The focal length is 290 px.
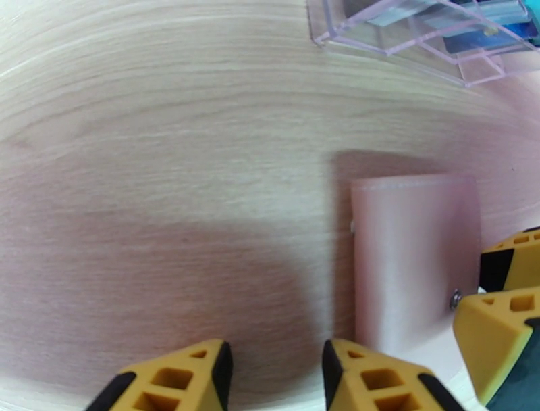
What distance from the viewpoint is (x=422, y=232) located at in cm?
9.0

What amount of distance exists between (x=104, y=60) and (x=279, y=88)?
70 mm

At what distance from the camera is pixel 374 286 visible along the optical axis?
0.088 metres

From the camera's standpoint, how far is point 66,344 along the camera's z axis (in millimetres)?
79

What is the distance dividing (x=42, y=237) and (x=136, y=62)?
2.93 inches

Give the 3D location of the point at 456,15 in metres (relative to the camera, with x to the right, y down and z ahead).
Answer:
(0.071, -0.075, 0.068)

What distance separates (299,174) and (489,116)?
0.433 ft

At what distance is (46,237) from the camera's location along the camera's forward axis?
0.258ft

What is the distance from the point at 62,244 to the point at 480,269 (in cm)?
18.1

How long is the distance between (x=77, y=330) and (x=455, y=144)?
0.186 metres

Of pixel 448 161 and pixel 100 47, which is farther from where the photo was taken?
pixel 448 161

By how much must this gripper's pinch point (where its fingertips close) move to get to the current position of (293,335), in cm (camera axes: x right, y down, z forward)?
(0.6, -0.2, 0.8)

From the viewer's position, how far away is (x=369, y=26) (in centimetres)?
10.3

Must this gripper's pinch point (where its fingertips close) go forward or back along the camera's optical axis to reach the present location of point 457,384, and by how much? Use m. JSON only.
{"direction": "forward", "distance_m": 0.031}

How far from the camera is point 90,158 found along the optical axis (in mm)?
83

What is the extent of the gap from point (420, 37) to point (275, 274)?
0.110 m

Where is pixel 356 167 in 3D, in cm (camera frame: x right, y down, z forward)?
(3.2, -1.6, 10.3)

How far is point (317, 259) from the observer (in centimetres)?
10.0

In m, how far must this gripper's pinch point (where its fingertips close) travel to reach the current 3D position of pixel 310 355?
0.018

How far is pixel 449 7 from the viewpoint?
6.5 cm

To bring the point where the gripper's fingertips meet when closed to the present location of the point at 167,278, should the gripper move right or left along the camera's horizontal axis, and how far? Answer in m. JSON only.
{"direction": "left", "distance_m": 0.038}

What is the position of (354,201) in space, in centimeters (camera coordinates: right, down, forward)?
(2.8, -0.3, 9.5)

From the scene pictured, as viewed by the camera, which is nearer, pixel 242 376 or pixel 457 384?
pixel 242 376

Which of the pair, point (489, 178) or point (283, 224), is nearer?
point (283, 224)

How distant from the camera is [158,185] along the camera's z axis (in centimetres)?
8.8
